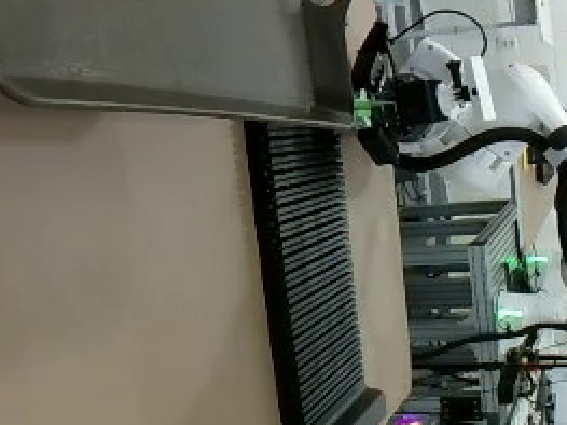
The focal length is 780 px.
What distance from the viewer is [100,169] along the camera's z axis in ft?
1.72

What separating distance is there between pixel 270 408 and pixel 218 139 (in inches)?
10.04

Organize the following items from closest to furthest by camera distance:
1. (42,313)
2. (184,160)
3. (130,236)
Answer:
1. (42,313)
2. (130,236)
3. (184,160)

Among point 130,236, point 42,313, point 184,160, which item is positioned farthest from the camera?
point 184,160

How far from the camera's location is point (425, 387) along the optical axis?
2.84 metres

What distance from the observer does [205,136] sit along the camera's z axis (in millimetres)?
655

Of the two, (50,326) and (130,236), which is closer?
(50,326)

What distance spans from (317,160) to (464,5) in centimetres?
363.3

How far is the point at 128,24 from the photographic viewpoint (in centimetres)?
43.1

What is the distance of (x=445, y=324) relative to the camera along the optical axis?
9.135 feet

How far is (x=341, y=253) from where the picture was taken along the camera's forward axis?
2.797 ft

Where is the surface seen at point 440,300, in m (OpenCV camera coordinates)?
(0.597, 0.330, 2.916)

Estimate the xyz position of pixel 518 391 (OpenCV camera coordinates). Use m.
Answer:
(0.854, 0.639, 2.697)

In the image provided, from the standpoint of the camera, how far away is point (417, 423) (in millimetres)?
2940

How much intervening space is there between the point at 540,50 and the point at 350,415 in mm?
3826

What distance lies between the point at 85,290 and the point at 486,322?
7.530 ft

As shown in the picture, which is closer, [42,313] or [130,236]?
[42,313]

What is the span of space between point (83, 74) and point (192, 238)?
0.26 metres

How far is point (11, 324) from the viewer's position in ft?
1.43

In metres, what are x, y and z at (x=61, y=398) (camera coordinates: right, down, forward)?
(-0.141, 0.113, 0.468)

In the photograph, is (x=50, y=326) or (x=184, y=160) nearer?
(x=50, y=326)

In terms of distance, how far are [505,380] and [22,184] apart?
2455 mm

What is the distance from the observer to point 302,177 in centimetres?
77.5
